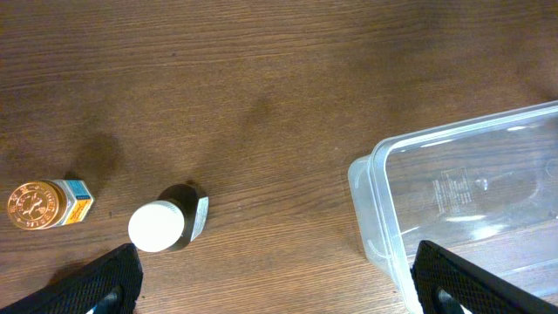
nearest to gripper (the blue label at <74, 183> | the white cap at <155, 226>):
white cap
the small jar at <51, 203> distance from fingertips (meters):
0.222
